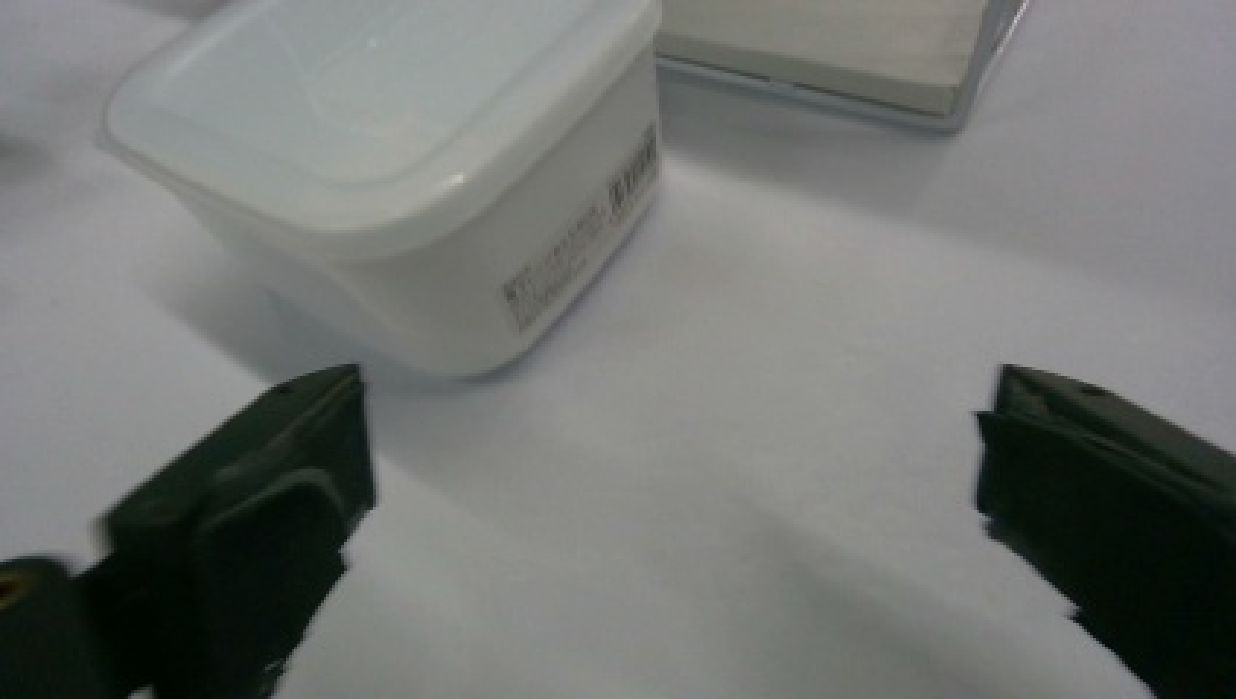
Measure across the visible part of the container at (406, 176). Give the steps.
True size ≈ 12.3 cm
Edges: (164, 189), (654, 189)
Size in the image = 654 − 164 = 490 px
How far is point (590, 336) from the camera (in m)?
0.175
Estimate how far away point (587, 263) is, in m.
0.176
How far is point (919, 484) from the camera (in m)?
0.138
